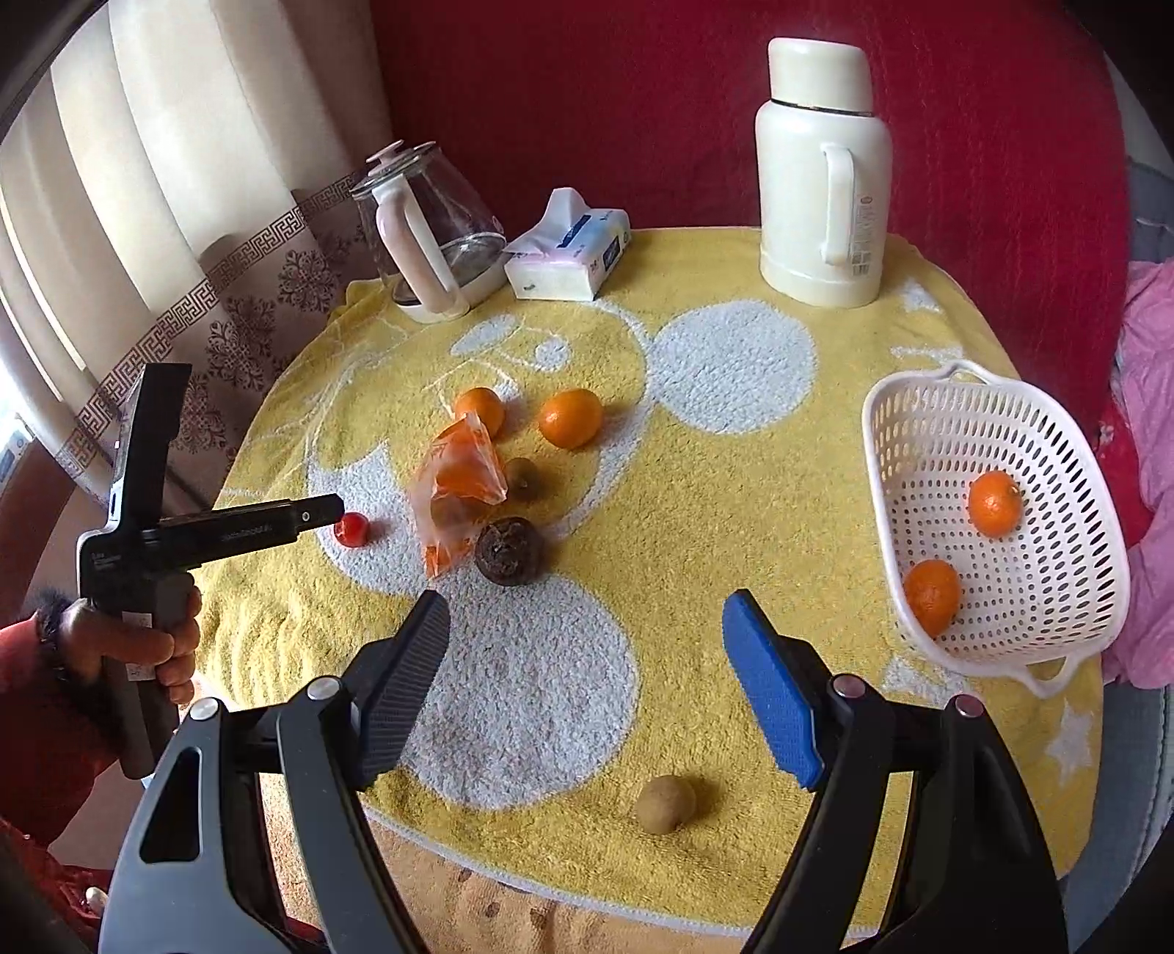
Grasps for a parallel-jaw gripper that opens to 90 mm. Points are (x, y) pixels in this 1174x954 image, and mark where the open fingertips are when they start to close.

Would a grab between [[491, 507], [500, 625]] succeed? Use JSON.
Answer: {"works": false, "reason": "blocked"}

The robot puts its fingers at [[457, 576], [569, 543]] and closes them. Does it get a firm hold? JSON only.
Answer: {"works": true}

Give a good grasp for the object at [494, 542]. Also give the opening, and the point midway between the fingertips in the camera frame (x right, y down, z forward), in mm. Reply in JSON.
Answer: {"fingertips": [[450, 589], [579, 525]], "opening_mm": 88, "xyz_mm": [-41, 46, 263]}

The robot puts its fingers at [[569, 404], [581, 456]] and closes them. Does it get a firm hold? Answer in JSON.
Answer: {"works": true}

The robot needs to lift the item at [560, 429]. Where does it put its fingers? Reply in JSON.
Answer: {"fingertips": [[528, 445], [619, 408]]}

